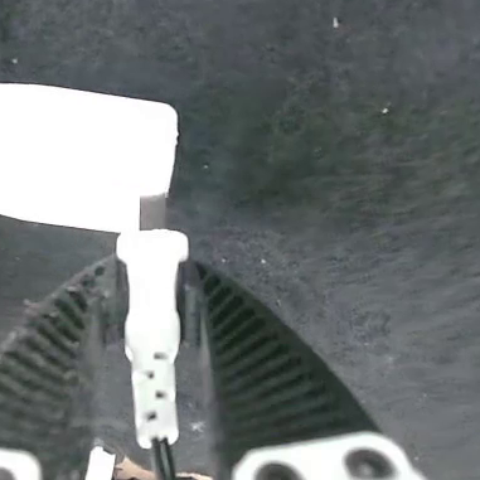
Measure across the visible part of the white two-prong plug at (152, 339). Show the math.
Physical size: about 4.4 cm
Edge pixels: (152, 229), (152, 439)
Size in pixels = 439 - 229 = 210 px
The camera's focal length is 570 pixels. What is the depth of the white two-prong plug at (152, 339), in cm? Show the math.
Depth = focal length * physical size / size in pixels = 570 * 4.4 / 210 = 11.9 cm
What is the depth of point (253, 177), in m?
0.15
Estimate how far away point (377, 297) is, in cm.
17.5
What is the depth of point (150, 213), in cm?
13.4
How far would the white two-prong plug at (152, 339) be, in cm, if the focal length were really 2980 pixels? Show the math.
Depth = focal length * physical size / size in pixels = 2980 * 4.4 / 210 = 62.4 cm
